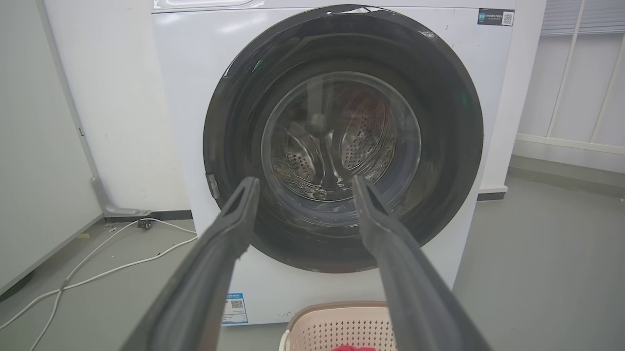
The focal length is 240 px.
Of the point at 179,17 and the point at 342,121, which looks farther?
the point at 342,121

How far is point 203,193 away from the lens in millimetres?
473

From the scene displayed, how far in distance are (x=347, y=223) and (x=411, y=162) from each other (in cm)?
18.2

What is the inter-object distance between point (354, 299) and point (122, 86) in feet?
3.67

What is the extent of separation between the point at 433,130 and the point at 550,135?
67.19 inches

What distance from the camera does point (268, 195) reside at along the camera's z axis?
0.48 m

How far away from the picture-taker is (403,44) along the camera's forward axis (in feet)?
1.18

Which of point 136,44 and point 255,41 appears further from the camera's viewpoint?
point 136,44

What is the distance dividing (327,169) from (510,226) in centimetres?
99.1

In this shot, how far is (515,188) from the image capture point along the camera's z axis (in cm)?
131.4

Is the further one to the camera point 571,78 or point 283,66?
point 571,78

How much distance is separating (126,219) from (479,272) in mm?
1488

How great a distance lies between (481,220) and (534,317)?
49.4 cm

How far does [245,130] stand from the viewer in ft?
1.39

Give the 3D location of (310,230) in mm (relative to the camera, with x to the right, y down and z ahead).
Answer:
(1, 128, 504)

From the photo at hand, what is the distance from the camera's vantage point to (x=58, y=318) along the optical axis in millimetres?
675

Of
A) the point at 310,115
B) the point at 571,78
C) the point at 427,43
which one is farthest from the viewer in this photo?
the point at 571,78

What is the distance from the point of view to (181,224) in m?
1.12

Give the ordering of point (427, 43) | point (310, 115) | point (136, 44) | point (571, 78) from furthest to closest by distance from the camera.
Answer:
point (571, 78)
point (136, 44)
point (310, 115)
point (427, 43)

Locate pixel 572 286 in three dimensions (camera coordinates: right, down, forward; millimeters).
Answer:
(824, 369, 706)

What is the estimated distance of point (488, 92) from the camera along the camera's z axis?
43.2cm

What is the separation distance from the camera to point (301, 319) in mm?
514

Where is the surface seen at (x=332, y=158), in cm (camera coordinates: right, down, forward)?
(4.6, -2.3, 50.8)
